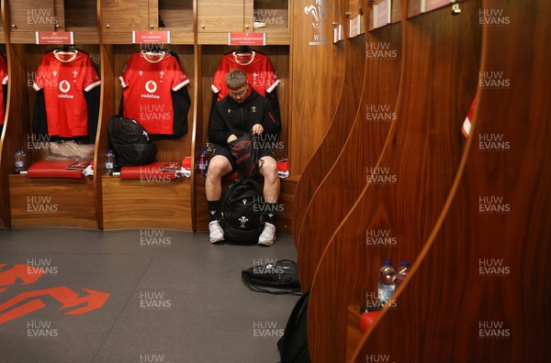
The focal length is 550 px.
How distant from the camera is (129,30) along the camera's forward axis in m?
4.55

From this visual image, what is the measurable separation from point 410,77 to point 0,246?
3.51 m

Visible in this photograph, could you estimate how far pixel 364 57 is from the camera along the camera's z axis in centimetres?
285

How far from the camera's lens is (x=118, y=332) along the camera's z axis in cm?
265

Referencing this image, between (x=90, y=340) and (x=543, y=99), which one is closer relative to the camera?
(x=543, y=99)

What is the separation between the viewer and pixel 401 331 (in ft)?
4.35

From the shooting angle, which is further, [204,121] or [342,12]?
[204,121]

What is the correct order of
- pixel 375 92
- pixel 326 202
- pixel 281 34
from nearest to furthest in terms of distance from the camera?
1. pixel 375 92
2. pixel 326 202
3. pixel 281 34

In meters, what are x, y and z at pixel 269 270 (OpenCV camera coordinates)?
(-0.04, 0.55, 3.36)

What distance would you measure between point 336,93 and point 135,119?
2180 mm

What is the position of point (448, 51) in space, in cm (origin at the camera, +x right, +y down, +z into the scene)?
(52, -39, 164)

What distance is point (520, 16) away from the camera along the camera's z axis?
3.94ft

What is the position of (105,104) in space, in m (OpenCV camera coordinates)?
(-1.42, -0.64, 4.57)

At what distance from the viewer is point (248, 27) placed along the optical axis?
4465mm

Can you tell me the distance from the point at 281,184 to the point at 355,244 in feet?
8.10

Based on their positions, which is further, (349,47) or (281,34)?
(281,34)

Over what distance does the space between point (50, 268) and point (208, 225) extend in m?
1.32

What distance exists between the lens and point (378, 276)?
1886mm

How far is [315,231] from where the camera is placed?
2691 mm

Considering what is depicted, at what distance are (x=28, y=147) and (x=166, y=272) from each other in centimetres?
226

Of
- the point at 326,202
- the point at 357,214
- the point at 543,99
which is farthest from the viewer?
the point at 326,202

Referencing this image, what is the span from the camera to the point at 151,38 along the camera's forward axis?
449cm

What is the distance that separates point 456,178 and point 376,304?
0.75m
